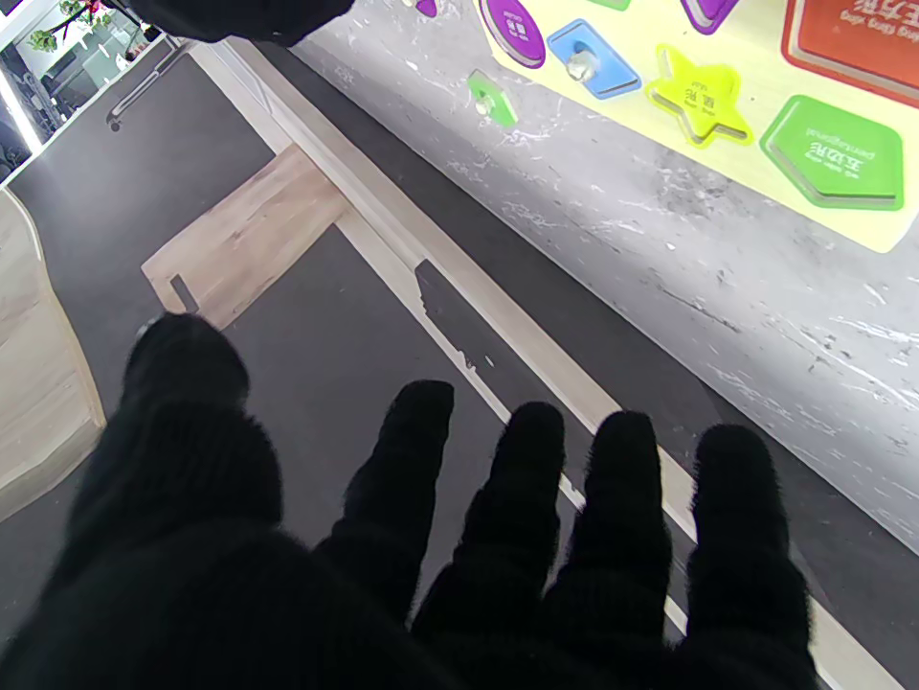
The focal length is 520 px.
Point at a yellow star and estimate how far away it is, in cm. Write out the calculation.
Pixel: (694, 92)
Edge pixels: (649, 84), (743, 118)
Span in pixels = √((743 - 649)² + (118 - 84)²) = 100 px
Actual span ≈ 4.1 cm
Depth = focal length · actual span / span in pixels = 520 · 4.1 / 100 = 21.3 cm
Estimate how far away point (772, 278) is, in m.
0.27
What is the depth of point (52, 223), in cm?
93.6
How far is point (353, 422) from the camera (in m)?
0.63
